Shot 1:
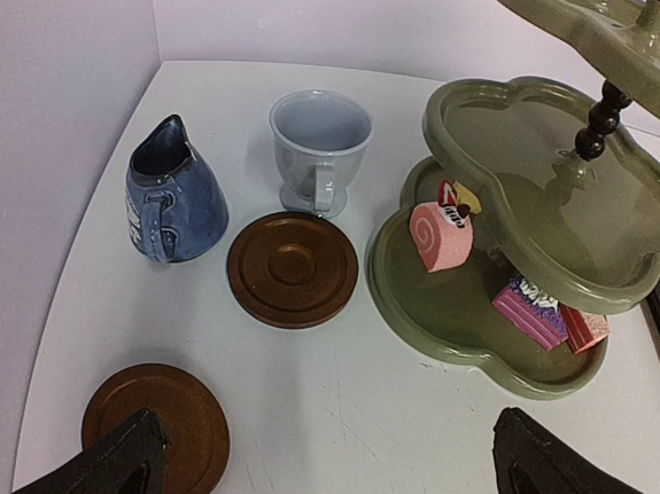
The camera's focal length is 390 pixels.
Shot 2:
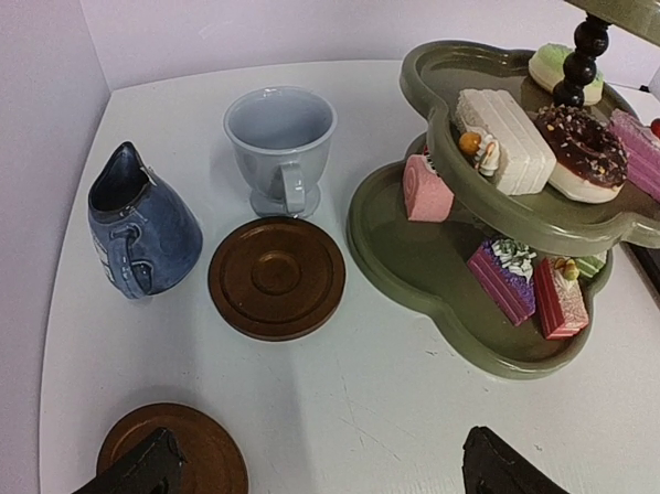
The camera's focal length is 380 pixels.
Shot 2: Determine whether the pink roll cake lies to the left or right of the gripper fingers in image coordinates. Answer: right
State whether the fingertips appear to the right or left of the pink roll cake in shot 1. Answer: left
